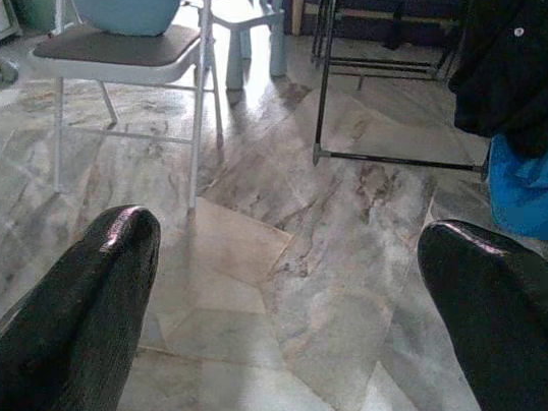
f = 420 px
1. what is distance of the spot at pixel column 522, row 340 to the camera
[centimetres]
~6.7 centimeters.
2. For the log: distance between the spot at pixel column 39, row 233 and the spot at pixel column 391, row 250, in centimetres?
~91.1 centimeters.
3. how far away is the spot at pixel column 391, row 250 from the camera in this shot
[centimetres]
~108.0 centimeters.
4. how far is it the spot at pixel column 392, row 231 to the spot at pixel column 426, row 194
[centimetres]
~20.9 centimeters.
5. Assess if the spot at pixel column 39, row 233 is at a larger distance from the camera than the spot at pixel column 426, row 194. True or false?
False.
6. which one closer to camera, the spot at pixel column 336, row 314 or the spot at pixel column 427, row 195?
The spot at pixel column 336, row 314.
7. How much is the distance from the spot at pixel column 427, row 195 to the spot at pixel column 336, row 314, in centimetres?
~53.1 centimeters.
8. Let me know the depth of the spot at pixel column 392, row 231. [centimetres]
~113.4 centimeters.
